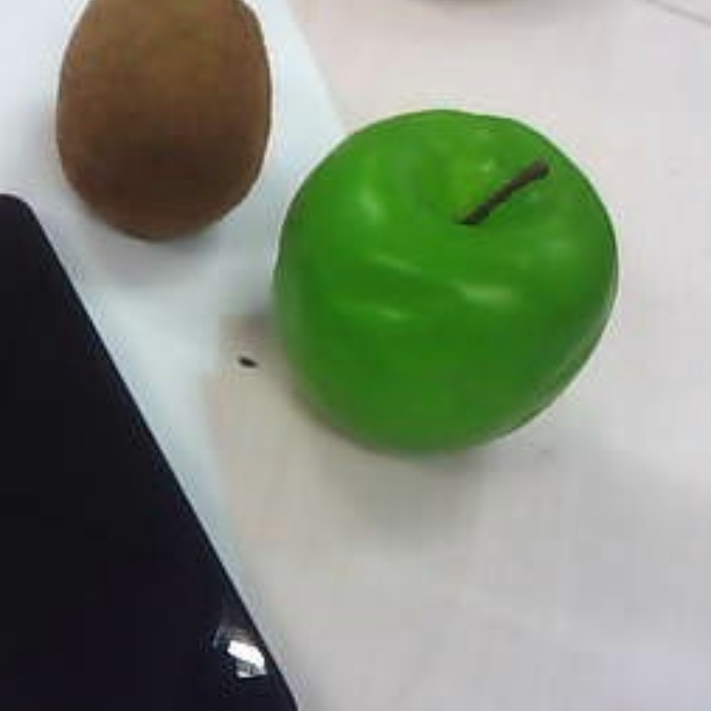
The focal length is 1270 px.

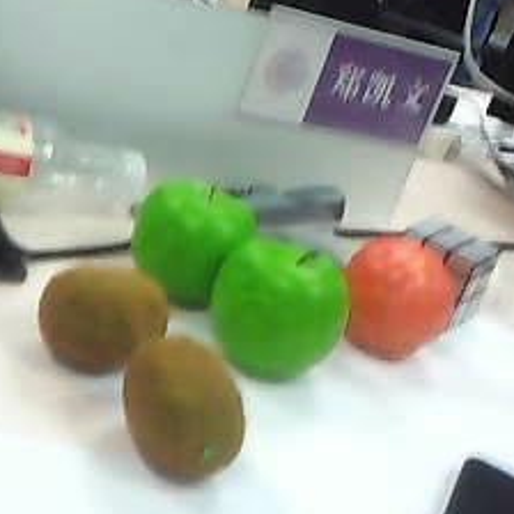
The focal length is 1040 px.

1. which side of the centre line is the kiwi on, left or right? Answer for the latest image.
Left.
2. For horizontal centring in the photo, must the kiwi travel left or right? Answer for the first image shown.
Right.
